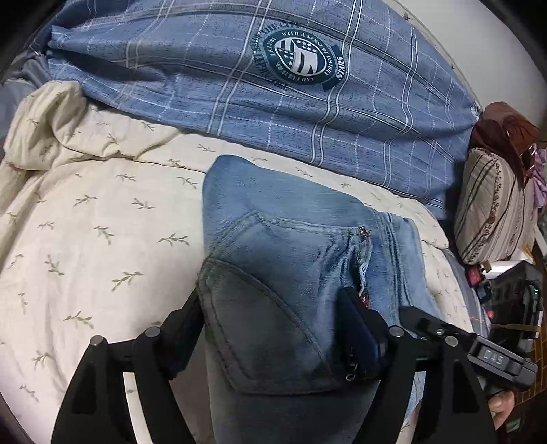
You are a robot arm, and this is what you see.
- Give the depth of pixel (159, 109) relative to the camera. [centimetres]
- 22.2 centimetres.
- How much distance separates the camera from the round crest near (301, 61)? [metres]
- 0.231 metres.
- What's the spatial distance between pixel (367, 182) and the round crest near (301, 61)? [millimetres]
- 238 millimetres.
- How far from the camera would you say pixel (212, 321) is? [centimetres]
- 8.9 centimetres.
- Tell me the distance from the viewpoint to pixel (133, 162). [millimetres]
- 195 millimetres.
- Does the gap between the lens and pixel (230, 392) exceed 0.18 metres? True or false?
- False.
